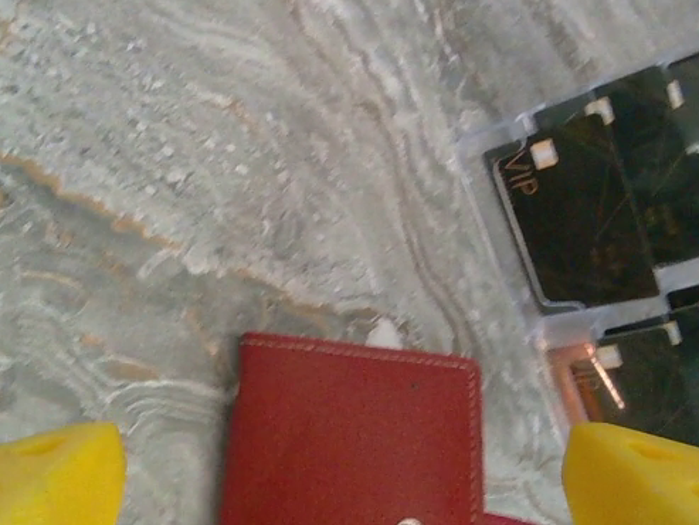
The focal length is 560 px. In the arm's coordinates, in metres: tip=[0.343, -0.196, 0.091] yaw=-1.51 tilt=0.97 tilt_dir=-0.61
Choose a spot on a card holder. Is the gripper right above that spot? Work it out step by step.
Card holder: at (350, 449)
Going straight down, the gripper lands at: (158, 430)
Error right in the picture: about 0.044 m
Error up in the picture: about -0.006 m
Picture right, in the arm's axes = (cos(yaw), sin(yaw)) = (cos(-1.51), sin(-1.51)) = (0.061, -0.998)
Picture up, in the arm's axes = (-sin(yaw), cos(yaw)) = (0.998, 0.061)
Move = error right * picture right + error up * picture up = 0.044 * (0.061, -0.998) + (-0.006) * (0.998, 0.061) = (-0.003, -0.044) m
New position = tip + move = (0.343, -0.196) + (-0.003, -0.044) = (0.340, -0.240) m
Length of the move = sqrt((-0.003)^2 + (-0.044)^2) = 0.044 m
Lined up (within 0.02 m)? 0.044 >= 0.02, so no
